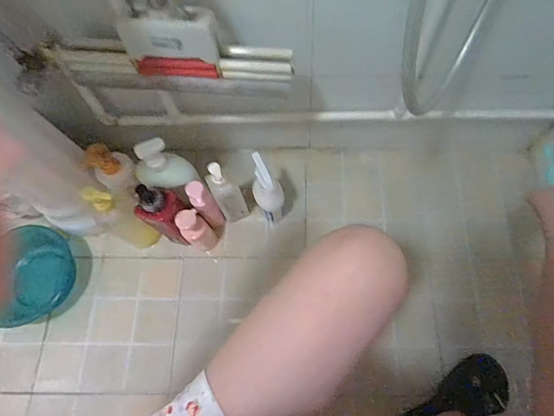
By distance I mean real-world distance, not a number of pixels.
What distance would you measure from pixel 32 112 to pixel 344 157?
0.702 meters

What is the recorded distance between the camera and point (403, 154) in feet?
3.143

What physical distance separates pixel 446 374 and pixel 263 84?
0.714 m

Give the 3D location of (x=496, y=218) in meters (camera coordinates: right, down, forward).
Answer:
(0.537, 0.025, 0.855)

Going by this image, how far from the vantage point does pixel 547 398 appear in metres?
0.677

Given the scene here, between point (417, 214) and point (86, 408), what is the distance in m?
0.872

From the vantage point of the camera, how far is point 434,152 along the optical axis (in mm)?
919

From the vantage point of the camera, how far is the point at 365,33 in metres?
0.594

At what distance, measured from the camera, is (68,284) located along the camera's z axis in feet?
2.888

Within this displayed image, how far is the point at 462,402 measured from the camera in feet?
2.457

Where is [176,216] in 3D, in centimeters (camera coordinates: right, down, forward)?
(-20.6, 1.8, 76.7)

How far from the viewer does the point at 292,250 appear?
862 millimetres

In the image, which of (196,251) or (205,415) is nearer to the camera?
(205,415)

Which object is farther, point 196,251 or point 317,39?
point 196,251

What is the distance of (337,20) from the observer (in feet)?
1.923

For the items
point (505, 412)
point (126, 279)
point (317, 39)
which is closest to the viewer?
point (317, 39)

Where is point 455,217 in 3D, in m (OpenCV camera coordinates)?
(0.454, 0.024, 0.896)

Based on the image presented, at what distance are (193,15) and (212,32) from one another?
0.113 ft

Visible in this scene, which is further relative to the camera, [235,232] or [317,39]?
[235,232]

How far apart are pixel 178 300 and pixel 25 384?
14.23 inches

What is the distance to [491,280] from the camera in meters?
0.819

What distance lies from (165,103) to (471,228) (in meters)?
0.780

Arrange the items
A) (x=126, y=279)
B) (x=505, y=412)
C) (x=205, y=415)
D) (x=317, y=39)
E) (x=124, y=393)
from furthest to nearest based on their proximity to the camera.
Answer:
1. (x=126, y=279)
2. (x=124, y=393)
3. (x=505, y=412)
4. (x=317, y=39)
5. (x=205, y=415)
